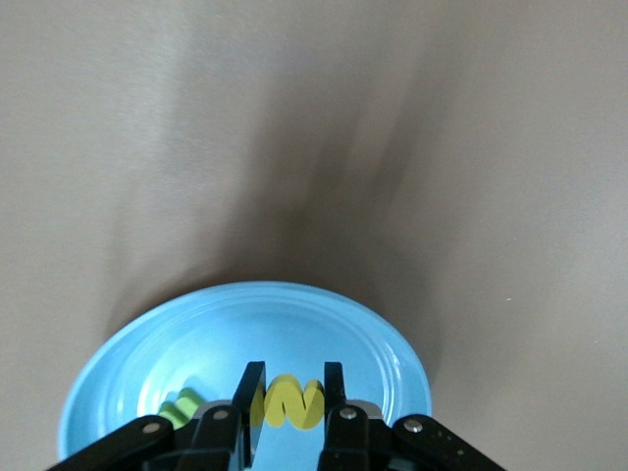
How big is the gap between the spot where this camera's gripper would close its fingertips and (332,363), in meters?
0.022

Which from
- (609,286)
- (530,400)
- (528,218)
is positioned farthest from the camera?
(530,400)

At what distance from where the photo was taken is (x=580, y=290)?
0.236 metres

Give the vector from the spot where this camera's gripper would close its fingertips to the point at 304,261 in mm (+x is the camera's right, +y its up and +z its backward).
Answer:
(4, 51, -36)

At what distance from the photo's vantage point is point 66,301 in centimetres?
18.8

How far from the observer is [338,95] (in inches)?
6.98

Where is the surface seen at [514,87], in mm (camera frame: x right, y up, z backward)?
(99, 76, -189)

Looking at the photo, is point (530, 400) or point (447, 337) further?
point (530, 400)

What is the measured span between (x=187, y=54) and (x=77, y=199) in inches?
3.28

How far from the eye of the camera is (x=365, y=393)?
223 mm

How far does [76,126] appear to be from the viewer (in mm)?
165

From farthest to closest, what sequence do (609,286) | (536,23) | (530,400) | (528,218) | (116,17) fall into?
1. (530,400)
2. (609,286)
3. (528,218)
4. (536,23)
5. (116,17)

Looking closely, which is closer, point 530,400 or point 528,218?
point 528,218

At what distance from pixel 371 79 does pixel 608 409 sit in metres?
0.290

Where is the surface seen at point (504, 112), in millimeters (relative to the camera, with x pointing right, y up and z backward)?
(96, 65, -192)

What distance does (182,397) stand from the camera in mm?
207

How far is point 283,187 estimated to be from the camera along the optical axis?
0.187 meters

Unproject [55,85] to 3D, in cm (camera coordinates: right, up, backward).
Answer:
(-11.0, 6.5, -15.9)

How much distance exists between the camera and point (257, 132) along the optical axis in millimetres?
177

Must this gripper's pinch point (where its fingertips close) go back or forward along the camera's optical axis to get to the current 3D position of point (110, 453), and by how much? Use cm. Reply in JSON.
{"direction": "back", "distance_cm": 6.7}

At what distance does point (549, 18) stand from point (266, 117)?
0.471ft

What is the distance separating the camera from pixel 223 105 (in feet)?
0.561

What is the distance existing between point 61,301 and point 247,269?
3.68 inches

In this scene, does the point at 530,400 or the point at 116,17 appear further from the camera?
the point at 530,400

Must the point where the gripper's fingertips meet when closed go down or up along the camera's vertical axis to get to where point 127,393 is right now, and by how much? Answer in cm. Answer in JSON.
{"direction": "down", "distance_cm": 2.1}

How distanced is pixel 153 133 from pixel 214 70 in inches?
1.55

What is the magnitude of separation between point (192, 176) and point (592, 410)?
0.315 meters
